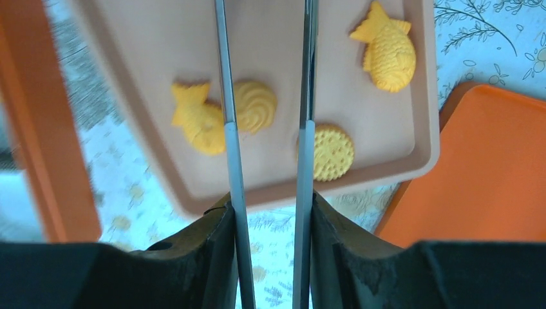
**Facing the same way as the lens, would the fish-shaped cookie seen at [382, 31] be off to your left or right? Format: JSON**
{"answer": "right"}

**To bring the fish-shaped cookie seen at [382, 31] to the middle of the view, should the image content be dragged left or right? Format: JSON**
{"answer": "left"}

